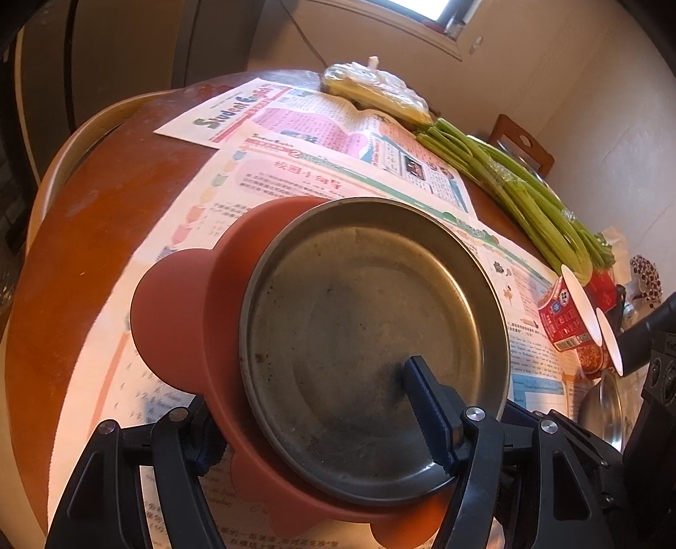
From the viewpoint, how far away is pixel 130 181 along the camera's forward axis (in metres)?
0.15

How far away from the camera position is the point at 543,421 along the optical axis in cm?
6.2

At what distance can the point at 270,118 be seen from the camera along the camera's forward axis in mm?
271

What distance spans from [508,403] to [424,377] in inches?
3.27

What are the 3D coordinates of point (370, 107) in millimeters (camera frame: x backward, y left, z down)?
(-395, -57, -285)

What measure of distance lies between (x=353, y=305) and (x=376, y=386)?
1.43 inches

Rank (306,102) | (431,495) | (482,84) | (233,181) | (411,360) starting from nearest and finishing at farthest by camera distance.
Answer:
(431,495) → (411,360) → (233,181) → (306,102) → (482,84)

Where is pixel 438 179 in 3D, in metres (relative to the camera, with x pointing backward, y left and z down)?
(-0.337, -0.138, -0.130)

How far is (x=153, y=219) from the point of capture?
5.68 inches

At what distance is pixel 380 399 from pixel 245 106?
0.34m

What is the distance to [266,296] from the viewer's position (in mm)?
99

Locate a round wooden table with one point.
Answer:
(95, 217)

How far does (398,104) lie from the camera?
1.263 feet

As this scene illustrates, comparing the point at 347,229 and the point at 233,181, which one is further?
the point at 233,181

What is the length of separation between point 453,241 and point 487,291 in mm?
35

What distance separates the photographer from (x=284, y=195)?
0.652 ft

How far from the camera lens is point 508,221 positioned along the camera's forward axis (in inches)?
14.54

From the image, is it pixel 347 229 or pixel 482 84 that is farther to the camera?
pixel 482 84

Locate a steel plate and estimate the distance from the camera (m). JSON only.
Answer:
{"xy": [371, 340], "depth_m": 0.114}

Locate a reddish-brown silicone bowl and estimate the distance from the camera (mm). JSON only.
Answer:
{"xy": [182, 322], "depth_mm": 75}
